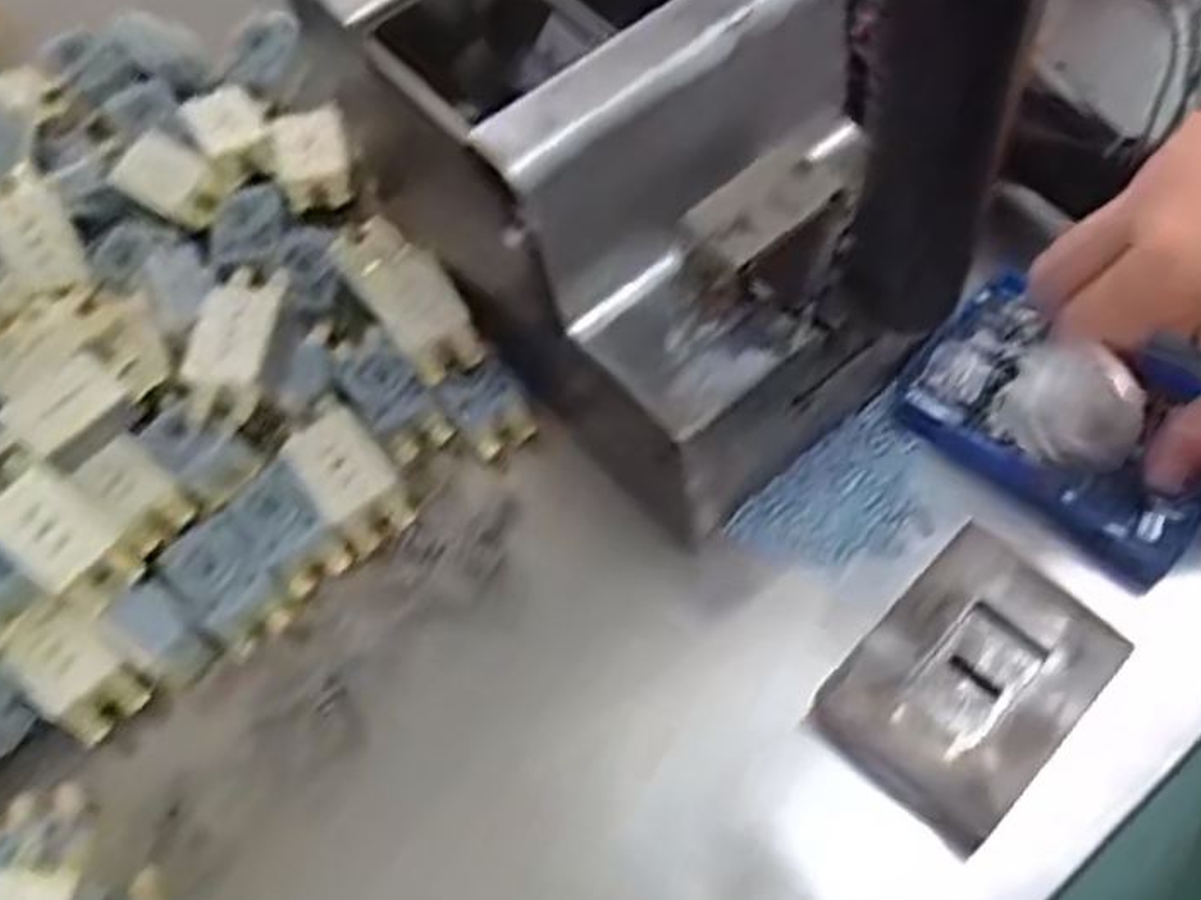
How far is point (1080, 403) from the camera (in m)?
0.240
